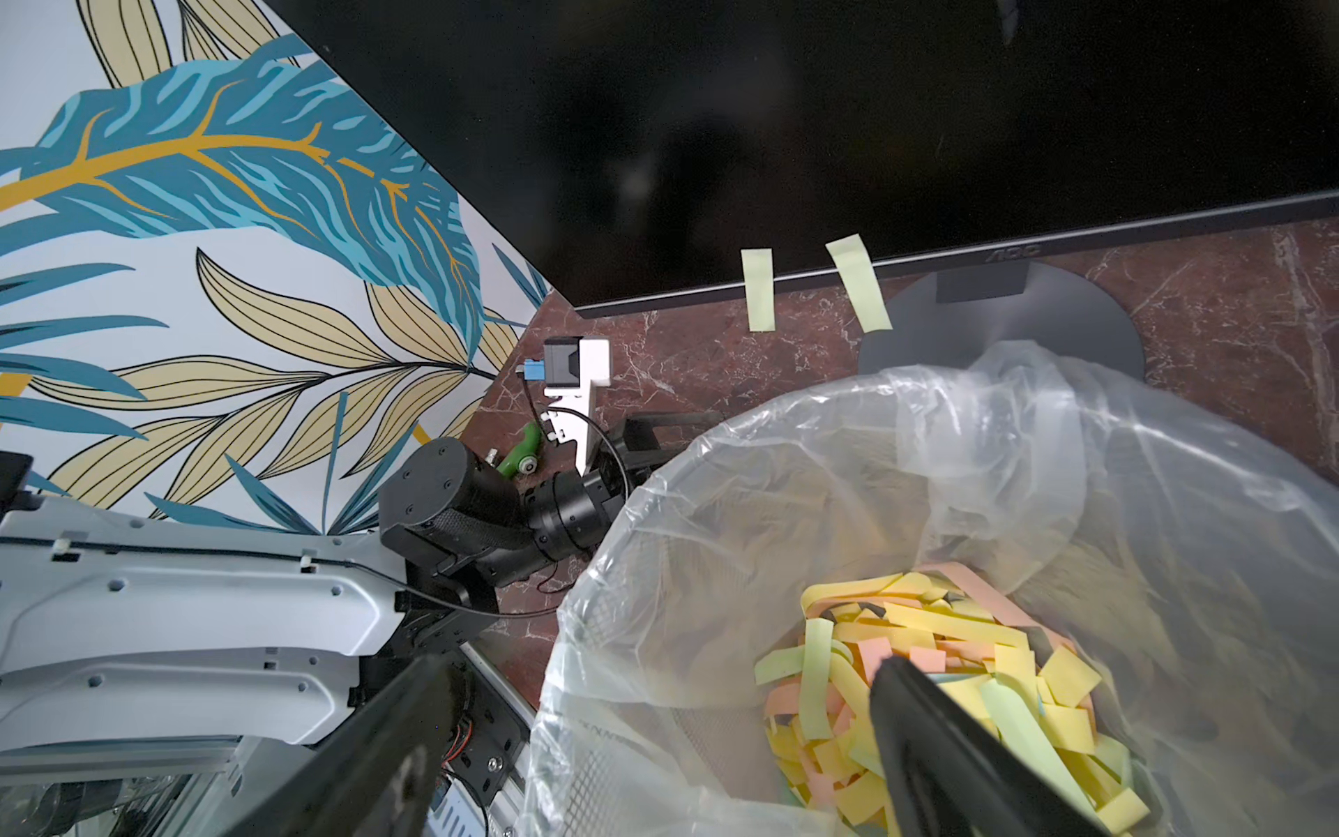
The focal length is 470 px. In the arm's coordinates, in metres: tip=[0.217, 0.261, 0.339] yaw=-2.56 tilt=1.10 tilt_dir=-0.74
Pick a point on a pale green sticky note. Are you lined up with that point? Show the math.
Pale green sticky note: pixel (755, 259)
Where the gripper would land if it went straight down: (846, 722)
Error right in the image ≈ 0.010 m (as if seen from straight overhead; perspective puts the point's pixel left of the landing spot)
Error up in the image ≈ 0.236 m
Image right, in the arm's axes = (cos(yaw), sin(yaw)) = (cos(-2.56), sin(-2.56)) = (-0.836, -0.549)
Image up, in the arm's axes = (-sin(yaw), cos(yaw)) = (0.549, -0.836)
Move = error right × image right + error up × image up = 0.010 × (-0.836, -0.549) + 0.236 × (0.549, -0.836) = (0.121, -0.203) m
Target = tip + move = (0.217, 0.261) + (0.121, -0.203) = (0.338, 0.058) m
Distance to move = √(0.121² + (-0.203)²) = 0.236 m
Lined up (within 0.02 m)? 0.236 ≥ 0.02, so no
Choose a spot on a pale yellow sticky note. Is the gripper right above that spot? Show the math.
Pale yellow sticky note: pixel (848, 251)
Where the gripper would land if it went straight down: (846, 722)
Error right in the image ≈ 0.065 m
Error up in the image ≈ 0.223 m
Image right, in the arm's axes = (cos(yaw), sin(yaw)) = (cos(-2.56), sin(-2.56)) = (-0.836, -0.549)
Image up, in the arm's axes = (-sin(yaw), cos(yaw)) = (0.549, -0.836)
Move = error right × image right + error up × image up = 0.065 × (-0.836, -0.549) + 0.223 × (0.549, -0.836) = (0.068, -0.222) m
Target = tip + move = (0.217, 0.261) + (0.068, -0.222) = (0.285, 0.039) m
Distance to move = √(0.068² + (-0.222)²) = 0.232 m
Lined up (within 0.02 m)? 0.232 ≥ 0.02, so no
